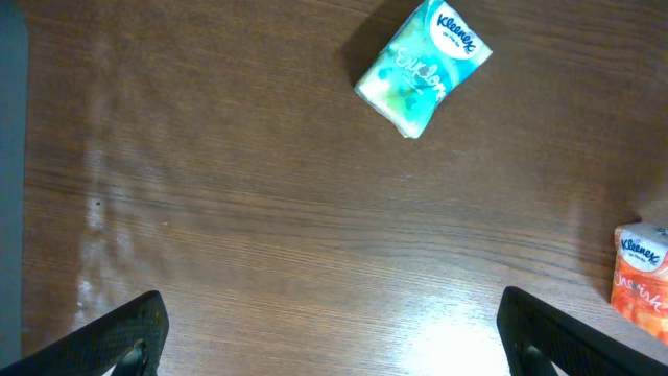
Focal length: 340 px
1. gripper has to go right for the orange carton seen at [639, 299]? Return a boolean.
True
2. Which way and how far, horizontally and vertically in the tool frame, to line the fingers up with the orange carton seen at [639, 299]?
Right by 231 mm, then down by 115 mm
